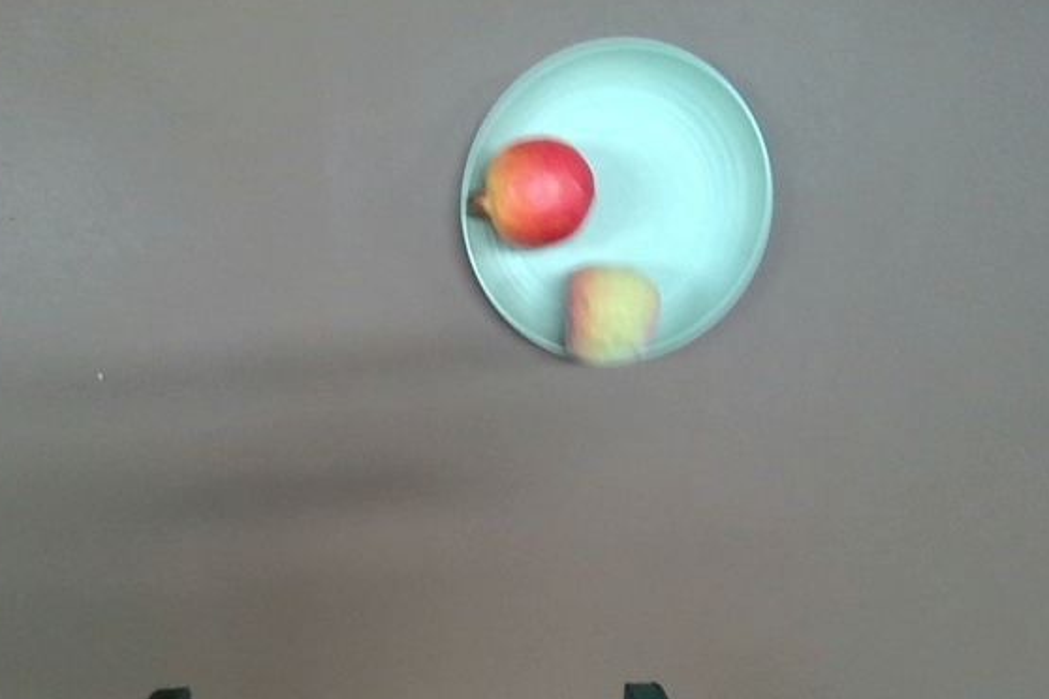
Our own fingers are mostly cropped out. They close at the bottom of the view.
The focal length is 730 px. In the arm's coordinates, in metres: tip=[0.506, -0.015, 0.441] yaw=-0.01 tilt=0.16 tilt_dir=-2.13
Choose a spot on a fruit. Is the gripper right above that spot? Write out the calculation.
Fruit: at (538, 192)
Where the gripper would land: (484, 368)
Gap right in the image: about 0.039 m
Gap up in the image: about 0.131 m
Image right, in the arm's axes = (cos(yaw), sin(yaw)) = (cos(-0.01), sin(-0.01)) = (1.000, -0.010)
Image up, in the arm's axes = (-sin(yaw), cos(yaw)) = (0.010, 1.000)
Move = gap right * image right + gap up * image up = 0.039 * (1.000, -0.010) + 0.131 * (0.010, 1.000) = (0.040, 0.131) m
New position = tip + move = (0.506, -0.015) + (0.040, 0.131) = (0.546, 0.116) m
Distance to move = sqrt(0.040^2 + 0.131^2) = 0.137 m
Lined up (within 0.02 m)? 0.137 >= 0.02, so no
